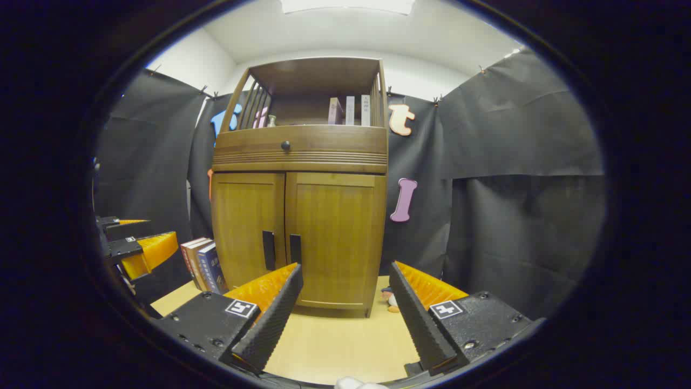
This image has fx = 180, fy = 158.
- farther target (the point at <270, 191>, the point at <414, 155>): the point at <414, 155>
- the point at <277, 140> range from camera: 445 mm
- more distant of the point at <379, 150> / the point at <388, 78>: the point at <388, 78>
